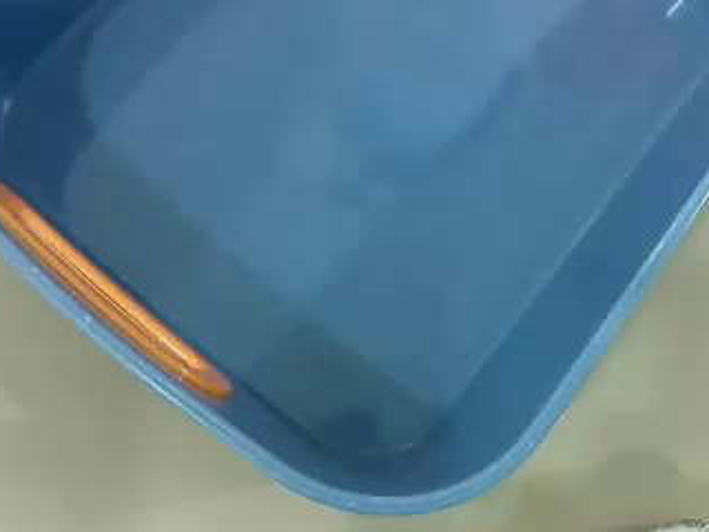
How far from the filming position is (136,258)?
24.7cm

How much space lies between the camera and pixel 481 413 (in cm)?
19.7

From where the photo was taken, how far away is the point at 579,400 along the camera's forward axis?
0.25 m

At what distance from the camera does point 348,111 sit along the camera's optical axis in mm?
259

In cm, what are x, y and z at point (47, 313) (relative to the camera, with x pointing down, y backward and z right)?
(1.4, -25.2, -10.2)

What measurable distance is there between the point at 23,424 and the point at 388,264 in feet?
0.43

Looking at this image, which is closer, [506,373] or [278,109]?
[506,373]

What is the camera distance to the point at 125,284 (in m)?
0.24

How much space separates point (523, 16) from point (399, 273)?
0.10 metres

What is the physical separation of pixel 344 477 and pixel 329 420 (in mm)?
63

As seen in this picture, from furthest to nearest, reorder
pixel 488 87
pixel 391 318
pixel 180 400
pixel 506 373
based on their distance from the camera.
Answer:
pixel 488 87, pixel 391 318, pixel 506 373, pixel 180 400

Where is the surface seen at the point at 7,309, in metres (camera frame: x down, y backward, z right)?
(0.012, -0.252, -0.116)

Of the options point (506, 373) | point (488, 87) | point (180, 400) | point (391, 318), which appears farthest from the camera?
point (488, 87)

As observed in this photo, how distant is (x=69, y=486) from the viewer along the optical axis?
0.792 feet

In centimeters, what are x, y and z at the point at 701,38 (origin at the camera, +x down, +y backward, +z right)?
(-8.5, -26.6, 12.3)

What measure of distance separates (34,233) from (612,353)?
181mm

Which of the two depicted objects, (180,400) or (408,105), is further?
(408,105)

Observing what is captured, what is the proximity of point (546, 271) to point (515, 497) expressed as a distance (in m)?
0.07

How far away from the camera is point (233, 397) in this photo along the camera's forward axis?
0.672ft

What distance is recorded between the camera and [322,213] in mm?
251

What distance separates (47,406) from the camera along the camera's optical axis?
0.25m

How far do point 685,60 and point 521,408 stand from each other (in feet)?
0.53
